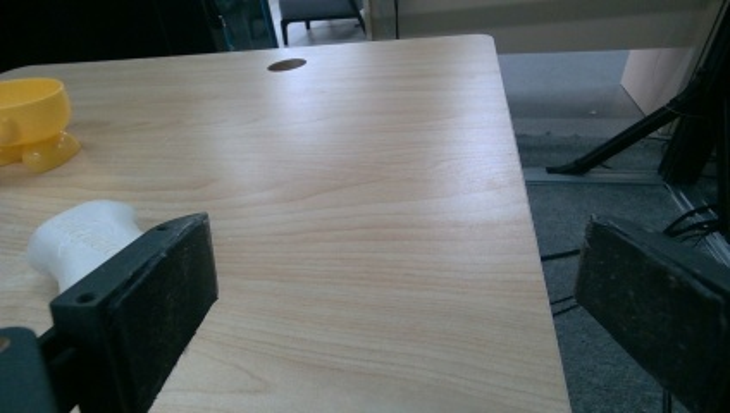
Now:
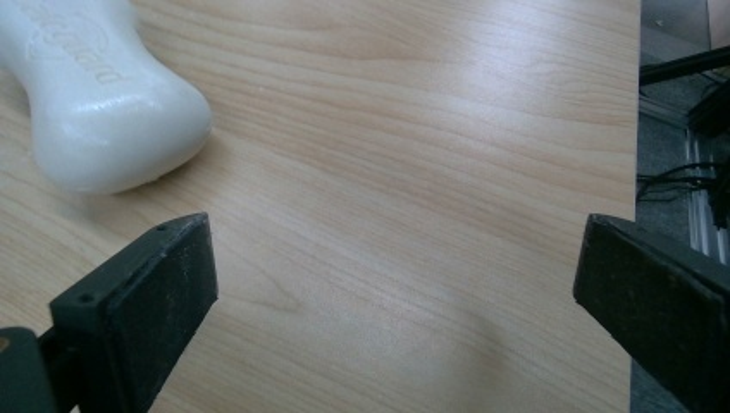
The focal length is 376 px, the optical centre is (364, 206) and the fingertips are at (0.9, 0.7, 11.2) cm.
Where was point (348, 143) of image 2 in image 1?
[298, 257]
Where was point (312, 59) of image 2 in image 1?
[266, 209]
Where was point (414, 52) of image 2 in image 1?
[343, 183]
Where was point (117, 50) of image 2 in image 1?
[120, 234]
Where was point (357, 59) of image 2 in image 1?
[299, 199]
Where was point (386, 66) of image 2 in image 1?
[322, 198]
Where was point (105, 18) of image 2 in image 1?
[113, 219]
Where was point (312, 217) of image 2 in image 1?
[273, 316]
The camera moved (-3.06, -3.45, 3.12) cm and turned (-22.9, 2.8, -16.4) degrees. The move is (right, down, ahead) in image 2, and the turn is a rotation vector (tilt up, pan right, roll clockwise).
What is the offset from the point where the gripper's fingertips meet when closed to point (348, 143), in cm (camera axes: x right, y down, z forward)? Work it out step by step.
In image 1: (298, 257)
Lens distortion: small
Without the rotation = (298, 257) rotated by (22.9, -2.8, 16.4) degrees = (286, 81)
Parallax in x = 286 - 348 = -62 px
Pixels from centre = 286 - 364 = -78 px
Depth = (focal length × move right - pixels from centre × move ahead) / parallax = (376 × (-3.06) - (-78) × 3.12) / (-62) = (-1150.56 - (-243.36)) / (-62) = -907.2 / (-62) = 14.6 cm
Right of the camera = (x - centre x) × depth / focal length = (348 - 364) × 14.6 / 376 = -0.6 cm
Down from the camera = (y - centre y) × depth / focal length = (143 - 206) × 14.6 / 376 = -2.4 cm
Offset = (right, down, depth) - fingertips = (-0.6, -2.4, 14.6) - (0.9, 0.7, 11.2) = (-1.5, -3.1, 3.4) cm
Would the fingertips close on that exact spot? no
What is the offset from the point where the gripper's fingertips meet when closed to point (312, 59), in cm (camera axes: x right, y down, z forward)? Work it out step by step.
In image 1: (266, 209)
Lens distortion: small
Without the rotation = (266, 209) rotated by (22.9, -2.8, 16.4) degrees = (262, 16)
Parallax in x = 262 - 312 = -50 px
Pixels from centre = 262 - 364 = -102 px
Depth = (focal length × move right - pixels from centre × move ahead) / parallax = (376 × (-3.06) - (-102) × 3.12) / (-50) = (-1150.56 - (-318.24)) / (-50) = -832.32 / (-50) = 16.6 cm
Right of the camera = (x - centre x) × depth / focal length = (312 - 364) × 16.6 / 376 = -2.3 cm
Down from the camera = (y - centre y) × depth / focal length = (59 - 206) × 16.6 / 376 = -6.5 cm
Offset = (right, down, depth) - fingertips = (-2.3, -6.5, 16.6) - (0.9, 0.7, 11.2) = (-3.2, -7.2, 5.4) cm
Would the fingertips close on that exact spot? no
